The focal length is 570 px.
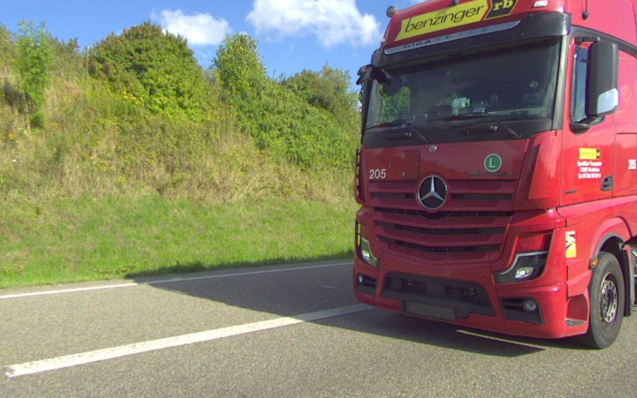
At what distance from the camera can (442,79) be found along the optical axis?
821 centimetres

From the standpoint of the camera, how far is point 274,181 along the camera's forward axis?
21105mm

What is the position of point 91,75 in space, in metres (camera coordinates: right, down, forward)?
(-9.20, -4.82, 22.09)

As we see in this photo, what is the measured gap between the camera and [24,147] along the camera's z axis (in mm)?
14966

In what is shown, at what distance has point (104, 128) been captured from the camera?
58.9 feet

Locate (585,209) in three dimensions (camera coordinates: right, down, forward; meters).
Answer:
(2.54, 0.09, 5.79)

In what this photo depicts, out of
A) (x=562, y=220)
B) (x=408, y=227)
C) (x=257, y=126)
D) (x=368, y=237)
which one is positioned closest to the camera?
(x=562, y=220)

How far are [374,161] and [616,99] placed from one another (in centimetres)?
253

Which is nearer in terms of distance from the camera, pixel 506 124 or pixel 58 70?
pixel 506 124

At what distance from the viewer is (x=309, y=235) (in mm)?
18923

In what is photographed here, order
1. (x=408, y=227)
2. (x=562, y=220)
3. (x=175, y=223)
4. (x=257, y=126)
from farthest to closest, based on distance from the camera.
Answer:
1. (x=257, y=126)
2. (x=175, y=223)
3. (x=408, y=227)
4. (x=562, y=220)

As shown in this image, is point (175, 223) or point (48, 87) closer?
point (175, 223)

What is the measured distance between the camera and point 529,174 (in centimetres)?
555

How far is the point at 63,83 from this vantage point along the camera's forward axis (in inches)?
774

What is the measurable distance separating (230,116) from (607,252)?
63.2ft

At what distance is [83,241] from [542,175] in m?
11.4

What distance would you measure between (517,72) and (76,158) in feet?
43.7

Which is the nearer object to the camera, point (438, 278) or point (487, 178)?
point (487, 178)

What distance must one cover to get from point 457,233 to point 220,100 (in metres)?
19.8

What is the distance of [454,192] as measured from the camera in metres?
6.02

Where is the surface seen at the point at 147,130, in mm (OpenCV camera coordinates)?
(-5786, -2236, 18630)

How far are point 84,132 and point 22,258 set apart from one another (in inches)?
286

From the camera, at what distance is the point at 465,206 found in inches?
233
